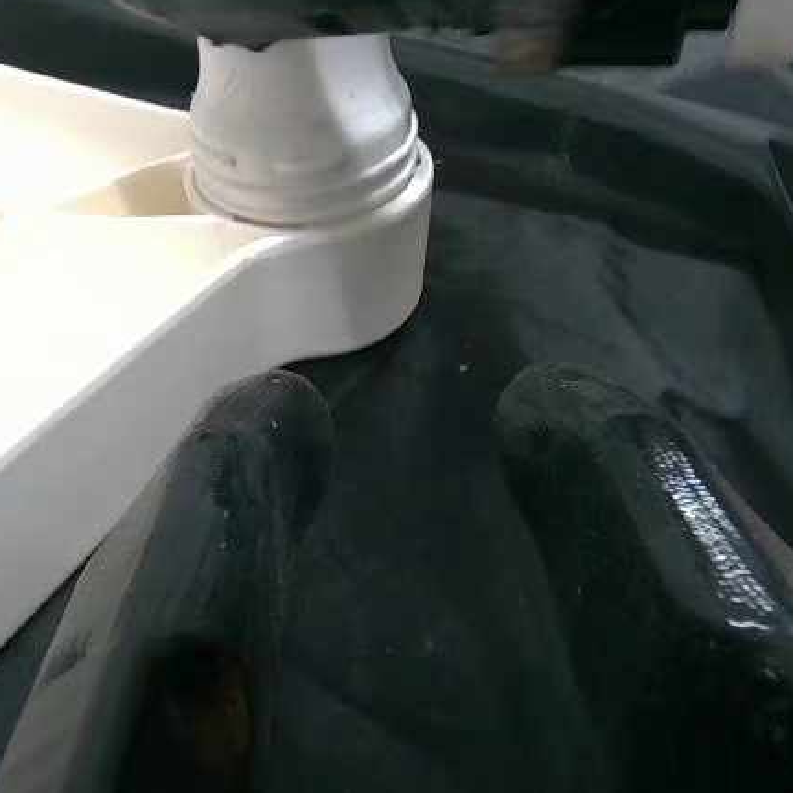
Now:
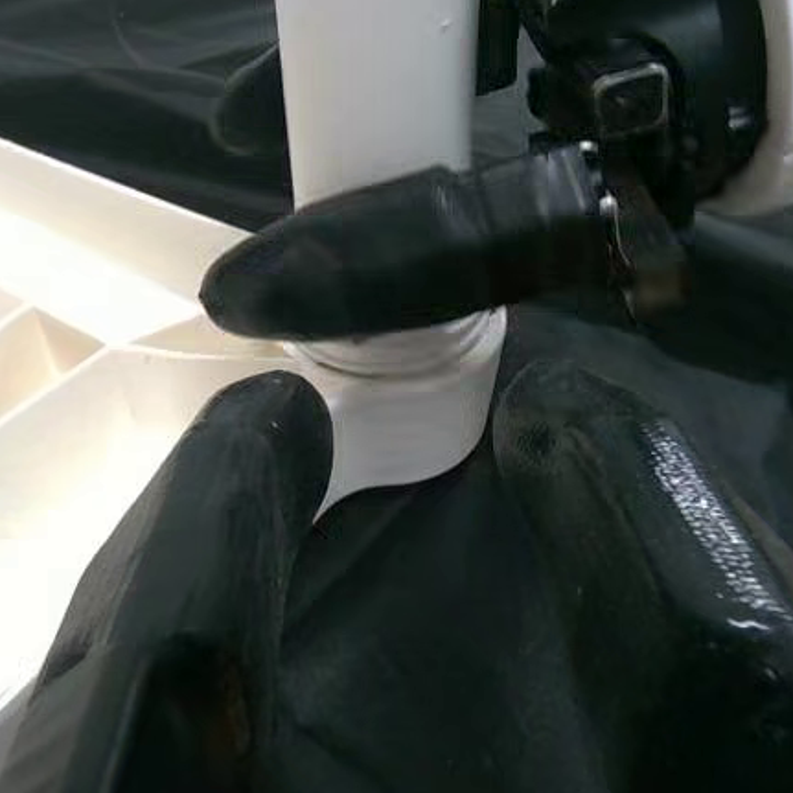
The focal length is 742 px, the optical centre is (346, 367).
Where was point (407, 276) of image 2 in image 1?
moved
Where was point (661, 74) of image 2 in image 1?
out of view
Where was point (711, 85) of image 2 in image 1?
out of view
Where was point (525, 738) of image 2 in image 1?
[473, 618]
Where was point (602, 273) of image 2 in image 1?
moved
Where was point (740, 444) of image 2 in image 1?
[705, 324]
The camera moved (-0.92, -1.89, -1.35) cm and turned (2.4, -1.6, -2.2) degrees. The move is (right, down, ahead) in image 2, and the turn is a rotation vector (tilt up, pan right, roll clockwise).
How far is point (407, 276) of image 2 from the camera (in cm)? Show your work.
Same point in image 1: it moved, so can't triangulate
Depth ~ 12.1 cm
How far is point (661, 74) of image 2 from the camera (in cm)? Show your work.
Same point in image 1: out of view, so can't triangulate
Depth ~ 11.5 cm
